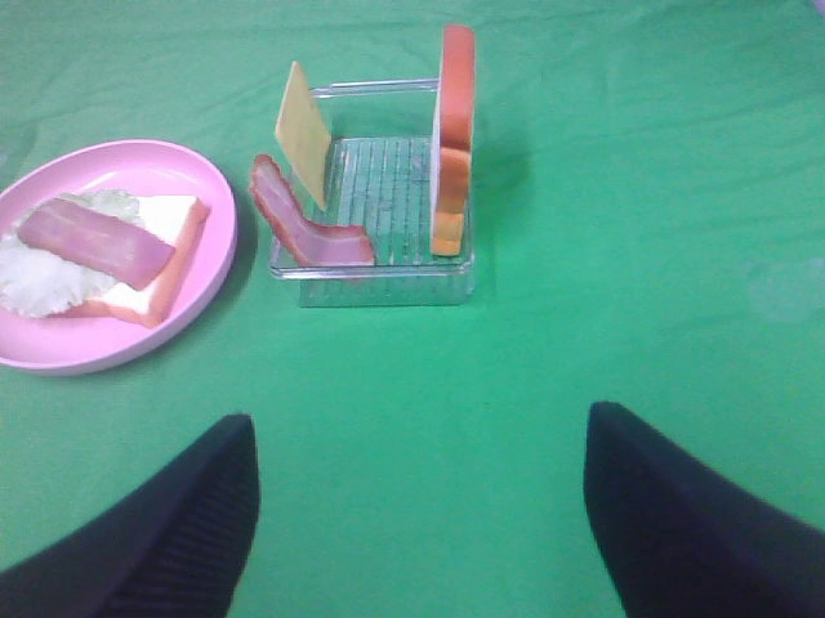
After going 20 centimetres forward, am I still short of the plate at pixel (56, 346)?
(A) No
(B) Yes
(B)
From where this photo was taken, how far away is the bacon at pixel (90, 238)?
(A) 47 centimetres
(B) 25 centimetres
(A)
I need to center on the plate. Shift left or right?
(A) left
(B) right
(A)
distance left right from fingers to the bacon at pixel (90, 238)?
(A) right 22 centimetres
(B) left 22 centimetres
(B)
